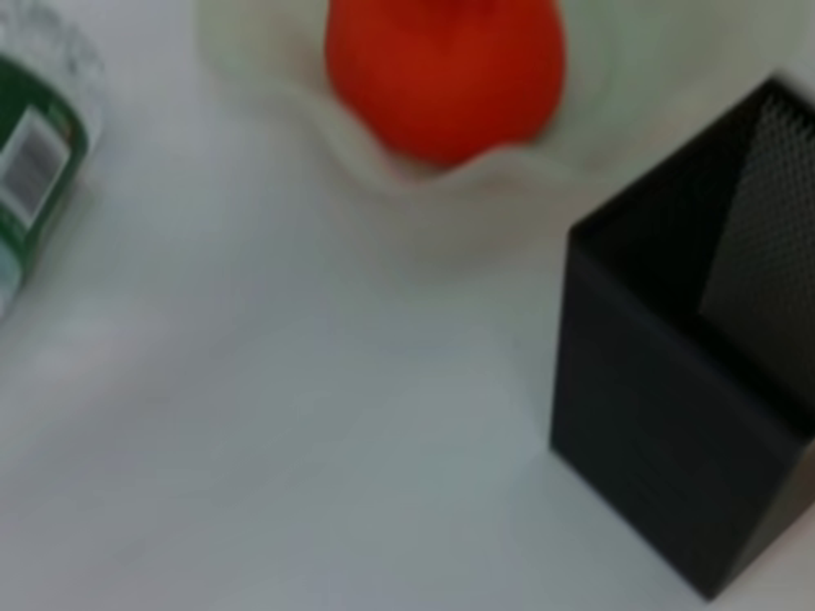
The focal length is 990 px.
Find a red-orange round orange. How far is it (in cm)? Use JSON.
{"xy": [451, 80], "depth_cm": 33.5}
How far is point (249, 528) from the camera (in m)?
0.30
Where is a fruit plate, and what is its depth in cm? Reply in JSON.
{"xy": [659, 66], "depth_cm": 38.6}
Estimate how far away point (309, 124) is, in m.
0.38
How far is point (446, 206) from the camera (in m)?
0.36
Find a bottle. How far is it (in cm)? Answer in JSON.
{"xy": [53, 74], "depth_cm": 32.4}
